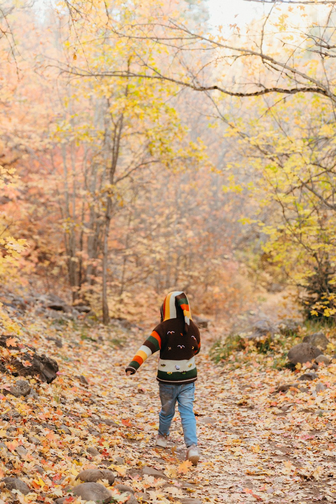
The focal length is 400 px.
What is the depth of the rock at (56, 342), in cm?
893.8
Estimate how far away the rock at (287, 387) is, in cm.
701.6
